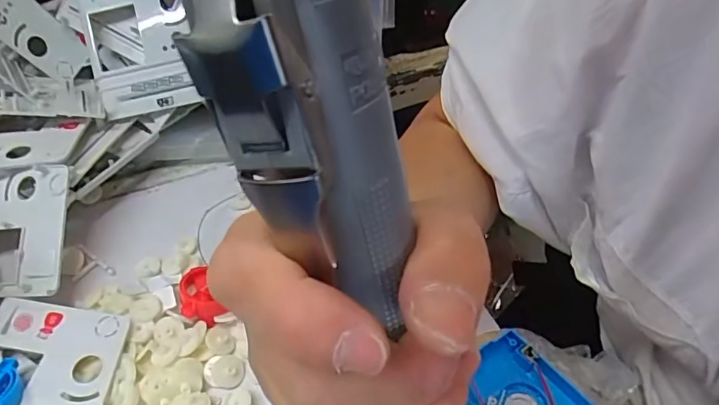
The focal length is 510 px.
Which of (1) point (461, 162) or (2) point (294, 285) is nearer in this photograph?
(2) point (294, 285)

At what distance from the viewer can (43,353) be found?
1.176 ft

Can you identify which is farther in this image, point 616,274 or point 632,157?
point 616,274

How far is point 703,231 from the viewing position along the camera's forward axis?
0.875ft

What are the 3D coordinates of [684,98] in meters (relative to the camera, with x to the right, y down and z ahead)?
(0.152, -0.049, 0.256)

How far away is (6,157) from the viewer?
0.432 meters

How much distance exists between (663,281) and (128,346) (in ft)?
1.179

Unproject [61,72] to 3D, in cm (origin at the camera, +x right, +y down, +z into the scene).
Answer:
(-32.8, -14.3, 54.5)

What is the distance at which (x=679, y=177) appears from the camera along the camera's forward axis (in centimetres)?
27.2

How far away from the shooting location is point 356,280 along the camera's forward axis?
123mm

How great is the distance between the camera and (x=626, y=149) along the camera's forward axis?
29.6 centimetres

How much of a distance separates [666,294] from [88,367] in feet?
1.261

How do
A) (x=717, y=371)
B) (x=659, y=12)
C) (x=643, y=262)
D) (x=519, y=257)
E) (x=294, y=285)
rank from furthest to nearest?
1. (x=519, y=257)
2. (x=643, y=262)
3. (x=717, y=371)
4. (x=659, y=12)
5. (x=294, y=285)

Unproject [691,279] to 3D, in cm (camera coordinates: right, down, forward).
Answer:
(17.1, 4.0, 27.7)

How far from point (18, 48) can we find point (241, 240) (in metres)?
0.568

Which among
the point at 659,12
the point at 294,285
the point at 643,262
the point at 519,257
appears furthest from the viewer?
the point at 519,257

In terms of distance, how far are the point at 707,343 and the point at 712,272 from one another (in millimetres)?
39

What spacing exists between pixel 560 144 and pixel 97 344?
34.5 cm

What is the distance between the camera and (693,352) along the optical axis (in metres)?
0.286

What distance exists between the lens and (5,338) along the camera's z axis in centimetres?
36.3

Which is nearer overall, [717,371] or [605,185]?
[717,371]

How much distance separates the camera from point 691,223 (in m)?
0.272

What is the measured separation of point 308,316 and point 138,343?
32.4 centimetres
